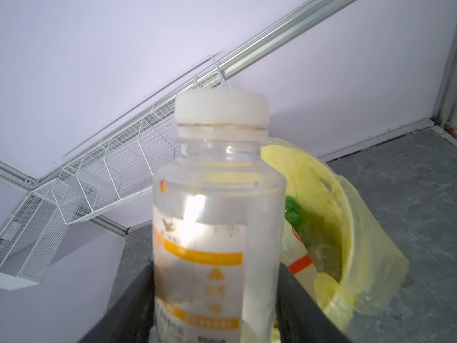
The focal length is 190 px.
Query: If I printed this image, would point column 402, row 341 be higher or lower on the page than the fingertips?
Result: Lower.
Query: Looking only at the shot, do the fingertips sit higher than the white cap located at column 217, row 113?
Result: Nope.
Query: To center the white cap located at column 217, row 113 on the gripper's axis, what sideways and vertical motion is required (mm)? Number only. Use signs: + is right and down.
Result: [2, -72]
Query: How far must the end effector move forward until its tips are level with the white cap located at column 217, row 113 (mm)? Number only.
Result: 6
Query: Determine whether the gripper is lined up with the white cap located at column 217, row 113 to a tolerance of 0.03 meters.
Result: Nope.
